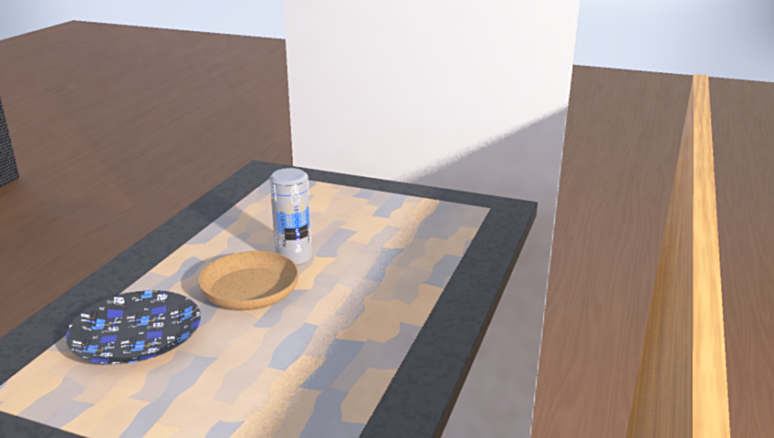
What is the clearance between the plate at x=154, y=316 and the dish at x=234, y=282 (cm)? About 1.7 cm.
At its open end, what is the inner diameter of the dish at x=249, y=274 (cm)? About 12.9 cm.
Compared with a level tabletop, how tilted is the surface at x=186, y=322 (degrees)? About 23 deg.
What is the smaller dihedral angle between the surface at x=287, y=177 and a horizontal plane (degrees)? About 2 deg.
